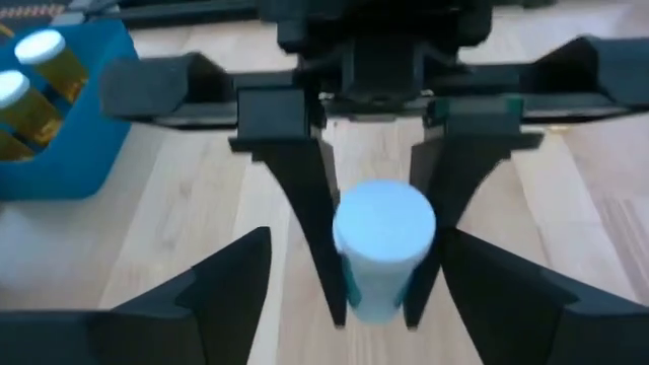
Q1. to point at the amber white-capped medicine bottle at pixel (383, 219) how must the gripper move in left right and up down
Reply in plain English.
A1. Before approaching the amber white-capped medicine bottle at pixel (383, 219), the arm must first move 0.5 cm right and 1.7 cm up.

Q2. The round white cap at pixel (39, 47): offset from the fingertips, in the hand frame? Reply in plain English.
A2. Seen from the gripper's frame, the fingertips reach the round white cap at pixel (39, 47) by moving 30.0 cm left, 7.5 cm up and 25.6 cm forward.

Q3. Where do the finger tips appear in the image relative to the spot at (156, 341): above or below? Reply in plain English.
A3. The finger tips appear above the spot at (156, 341) in the image.

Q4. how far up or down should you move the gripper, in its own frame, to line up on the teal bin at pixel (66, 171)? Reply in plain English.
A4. The TCP, moving up or down in the gripper's own frame to center on the teal bin at pixel (66, 171), needs to go 2.6 cm down.

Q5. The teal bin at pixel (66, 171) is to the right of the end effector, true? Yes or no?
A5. No.

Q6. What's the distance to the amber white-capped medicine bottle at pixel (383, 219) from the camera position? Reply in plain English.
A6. The range from the camera to the amber white-capped medicine bottle at pixel (383, 219) is 8.8 cm.

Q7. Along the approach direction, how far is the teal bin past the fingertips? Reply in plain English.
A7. Projected onto the approach axis, the distance from the fingertips to the teal bin comes to 16.1 cm.

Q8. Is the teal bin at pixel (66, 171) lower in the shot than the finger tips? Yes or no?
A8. No.

